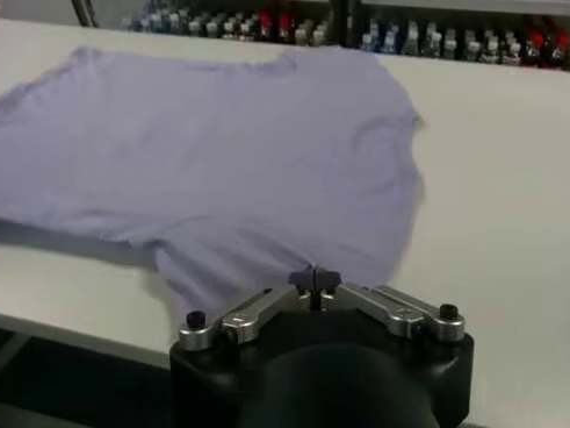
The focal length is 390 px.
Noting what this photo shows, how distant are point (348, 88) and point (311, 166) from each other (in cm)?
19.4

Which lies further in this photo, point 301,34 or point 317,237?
point 301,34

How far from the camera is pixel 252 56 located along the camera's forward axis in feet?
2.195

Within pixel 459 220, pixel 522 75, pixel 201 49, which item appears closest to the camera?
pixel 459 220

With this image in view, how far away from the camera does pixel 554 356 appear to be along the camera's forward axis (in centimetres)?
24.6

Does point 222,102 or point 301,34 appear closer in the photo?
point 222,102

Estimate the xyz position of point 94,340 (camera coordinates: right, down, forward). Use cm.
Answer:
(-13.4, 9.0, 28.6)

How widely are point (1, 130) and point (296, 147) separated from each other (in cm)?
36.0

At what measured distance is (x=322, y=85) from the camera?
1.852ft

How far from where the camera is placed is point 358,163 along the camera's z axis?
1.380 feet

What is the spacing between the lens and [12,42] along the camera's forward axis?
0.748 meters

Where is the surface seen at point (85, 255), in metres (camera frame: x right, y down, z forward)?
(-0.169, 0.035, 0.344)

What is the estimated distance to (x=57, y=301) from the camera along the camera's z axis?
30.9cm

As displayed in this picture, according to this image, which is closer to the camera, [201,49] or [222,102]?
[222,102]

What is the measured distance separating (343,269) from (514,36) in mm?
1473

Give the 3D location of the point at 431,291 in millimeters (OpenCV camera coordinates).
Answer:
(115, 61, 292)

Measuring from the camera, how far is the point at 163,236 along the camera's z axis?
0.335 metres

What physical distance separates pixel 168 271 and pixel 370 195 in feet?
0.655

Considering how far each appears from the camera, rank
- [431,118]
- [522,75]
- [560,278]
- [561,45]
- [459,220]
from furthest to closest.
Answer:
[561,45]
[522,75]
[431,118]
[459,220]
[560,278]

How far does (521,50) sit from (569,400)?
1415 millimetres

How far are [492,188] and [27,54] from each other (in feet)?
2.519

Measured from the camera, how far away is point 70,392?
0.964m

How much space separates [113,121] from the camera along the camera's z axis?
51.2cm
